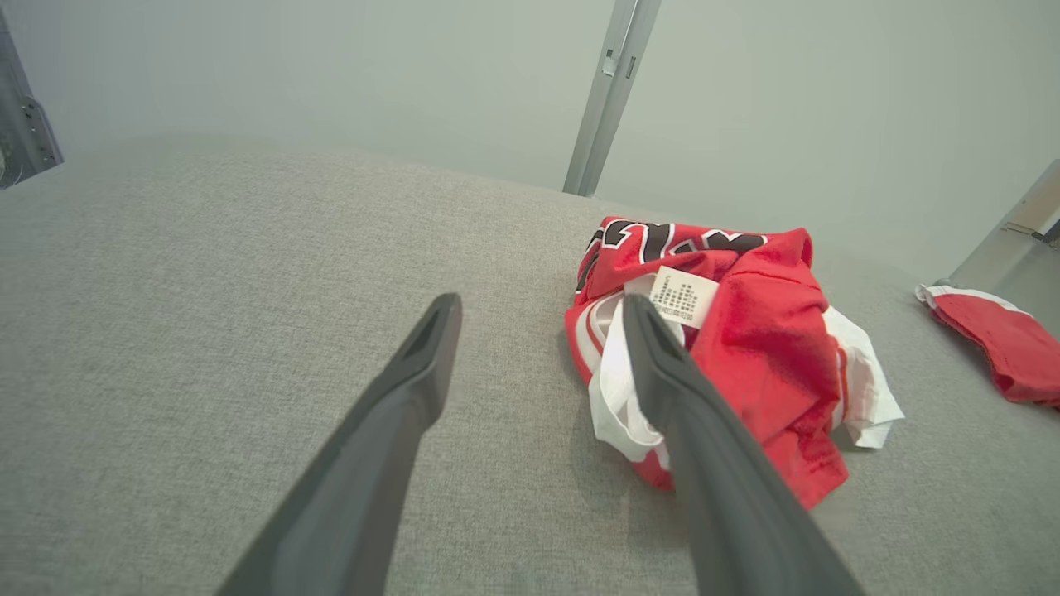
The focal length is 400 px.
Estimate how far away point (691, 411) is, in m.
0.074
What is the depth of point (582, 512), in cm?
18.8
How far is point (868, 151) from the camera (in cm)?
77.5
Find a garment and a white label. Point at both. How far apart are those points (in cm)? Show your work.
Garment: pixel (778, 365), depth ≈ 18.7 cm
White label: pixel (682, 290), depth ≈ 19.9 cm
Offset across the image ≈ 5.4 cm
Depth offset = 19.9 - 18.7 = 1.2 cm
Straight-line distance = √(offset across the image² + depth offset²) = √(5.4² + 1.2²) = 5.5 cm
